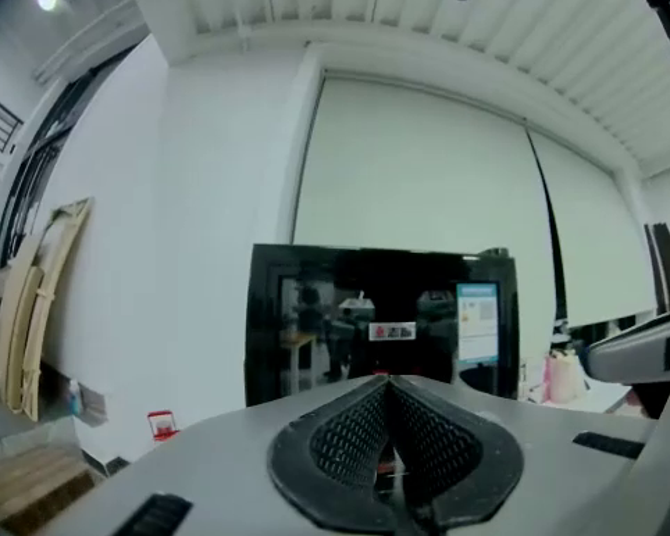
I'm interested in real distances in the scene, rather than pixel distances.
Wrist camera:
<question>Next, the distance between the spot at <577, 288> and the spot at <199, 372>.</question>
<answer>Approximately 2389 mm.</answer>
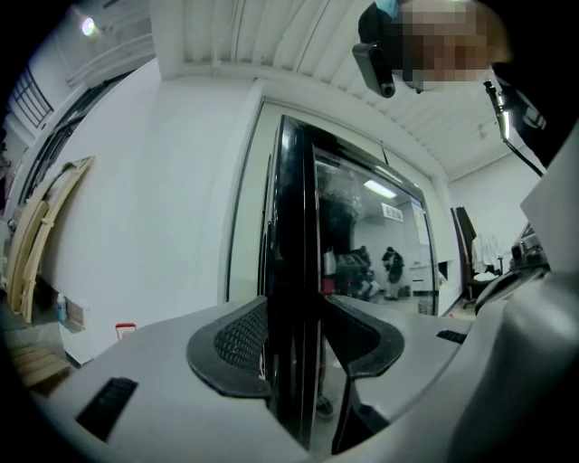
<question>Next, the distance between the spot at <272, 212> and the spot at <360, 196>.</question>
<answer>Approximately 112 mm.</answer>
